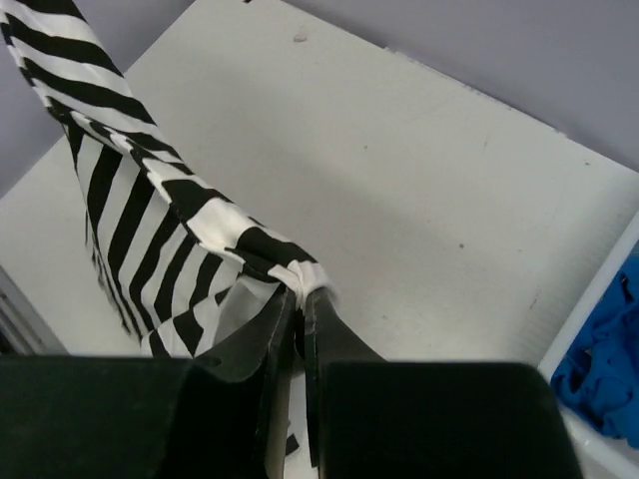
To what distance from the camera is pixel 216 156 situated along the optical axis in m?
0.660

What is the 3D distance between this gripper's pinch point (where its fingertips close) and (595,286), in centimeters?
37.3

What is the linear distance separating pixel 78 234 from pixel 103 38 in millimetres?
390

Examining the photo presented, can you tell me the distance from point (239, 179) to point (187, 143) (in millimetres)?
132

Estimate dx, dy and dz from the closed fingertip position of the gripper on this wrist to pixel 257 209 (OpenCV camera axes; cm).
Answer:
(-9.2, -7.3, 46.2)

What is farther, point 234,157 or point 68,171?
point 68,171

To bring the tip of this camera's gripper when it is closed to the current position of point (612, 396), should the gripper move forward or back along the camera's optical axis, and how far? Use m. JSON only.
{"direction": "forward", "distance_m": 0.236}

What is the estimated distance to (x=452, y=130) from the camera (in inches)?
23.17

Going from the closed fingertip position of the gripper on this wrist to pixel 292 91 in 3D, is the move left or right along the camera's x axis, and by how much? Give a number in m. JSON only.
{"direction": "left", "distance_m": 0.042}

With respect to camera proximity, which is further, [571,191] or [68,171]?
[68,171]

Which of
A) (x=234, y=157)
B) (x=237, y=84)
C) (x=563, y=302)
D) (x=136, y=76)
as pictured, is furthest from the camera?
(x=136, y=76)

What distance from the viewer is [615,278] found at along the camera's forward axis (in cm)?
41.6

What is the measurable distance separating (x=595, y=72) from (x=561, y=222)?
7.18 inches

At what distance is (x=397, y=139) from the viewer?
602 millimetres

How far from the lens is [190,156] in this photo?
26.45 inches

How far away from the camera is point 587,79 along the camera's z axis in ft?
1.538

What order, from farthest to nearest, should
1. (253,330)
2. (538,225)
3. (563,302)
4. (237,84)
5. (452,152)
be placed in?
(237,84), (452,152), (538,225), (563,302), (253,330)

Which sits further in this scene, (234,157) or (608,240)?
(234,157)

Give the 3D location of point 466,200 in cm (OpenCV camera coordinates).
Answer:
(20.7, -6.4, 54.8)

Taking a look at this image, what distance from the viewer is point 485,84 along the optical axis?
1.923 ft

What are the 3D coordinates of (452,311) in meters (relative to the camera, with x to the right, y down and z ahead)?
(0.172, 0.086, 0.504)

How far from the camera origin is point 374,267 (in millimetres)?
543

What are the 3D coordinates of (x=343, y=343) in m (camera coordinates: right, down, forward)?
(0.005, 0.021, 0.085)

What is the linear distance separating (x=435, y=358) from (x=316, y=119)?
16.24 inches

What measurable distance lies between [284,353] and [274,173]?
56.8 cm

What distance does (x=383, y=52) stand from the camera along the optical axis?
0.664 meters

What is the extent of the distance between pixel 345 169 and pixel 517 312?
312mm
